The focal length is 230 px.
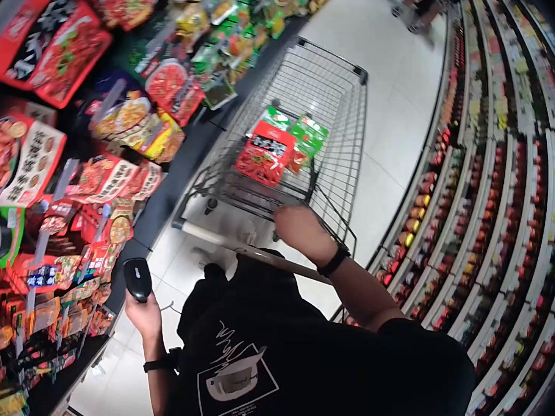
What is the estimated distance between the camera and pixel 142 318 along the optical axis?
1.368 ft

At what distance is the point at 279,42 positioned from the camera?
4.092ft

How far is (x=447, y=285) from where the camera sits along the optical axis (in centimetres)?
100.6

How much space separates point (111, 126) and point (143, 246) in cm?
100.9

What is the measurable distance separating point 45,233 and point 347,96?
1.25 m

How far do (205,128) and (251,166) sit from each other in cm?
52.6

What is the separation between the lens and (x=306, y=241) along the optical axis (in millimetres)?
477

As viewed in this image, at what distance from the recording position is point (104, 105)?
0.33 metres

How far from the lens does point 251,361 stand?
0.26 m

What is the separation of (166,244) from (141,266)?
0.97 metres

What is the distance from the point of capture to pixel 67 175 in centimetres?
33.3

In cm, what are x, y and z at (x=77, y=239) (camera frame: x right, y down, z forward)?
(-72.6, 11.7, 61.3)

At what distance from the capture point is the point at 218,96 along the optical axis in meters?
1.08

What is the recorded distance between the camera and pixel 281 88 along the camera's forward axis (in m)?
1.06

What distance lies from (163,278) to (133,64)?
1.35 metres

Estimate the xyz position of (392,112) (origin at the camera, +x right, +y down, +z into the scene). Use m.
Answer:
(1.048, -0.833, 1.768)

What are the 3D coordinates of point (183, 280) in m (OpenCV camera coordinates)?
(-0.619, 0.491, 1.411)
